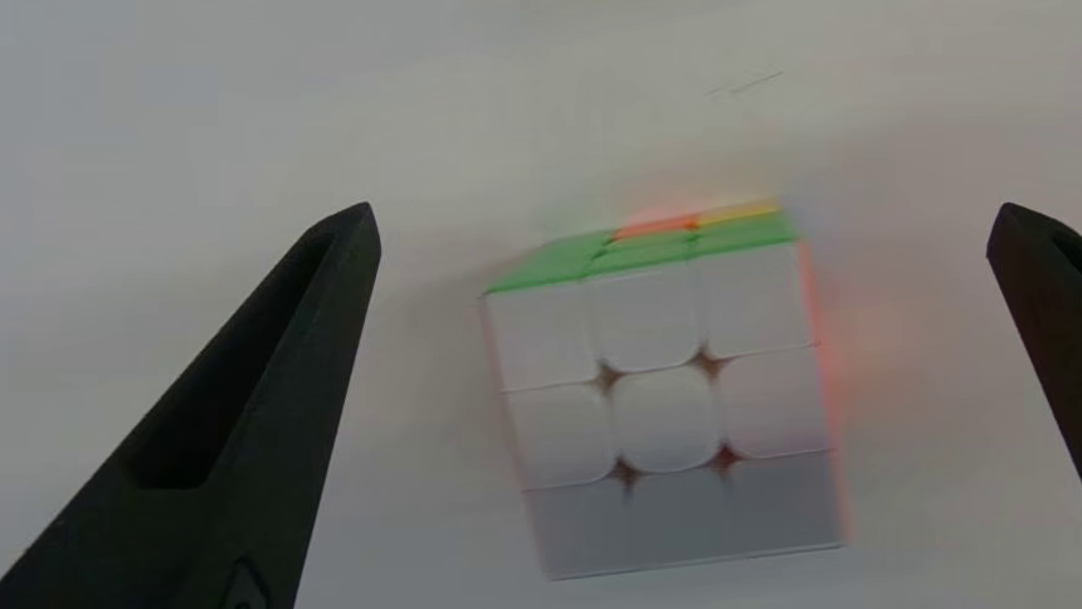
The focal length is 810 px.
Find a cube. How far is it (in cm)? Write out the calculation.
Position in the image: (666, 394)
Opposite edges: (508, 419), (818, 370)
Apparent size = sqrt((818 - 508)**2 + (419 - 370)**2) = 314 px
Actual size ~ 5.4 cm
Depth = focal length * actual size / apparent size = 810 * 5.4 / 314 = 13.9 cm
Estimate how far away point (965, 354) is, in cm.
18.7
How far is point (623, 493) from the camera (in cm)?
14.4
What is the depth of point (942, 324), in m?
0.187
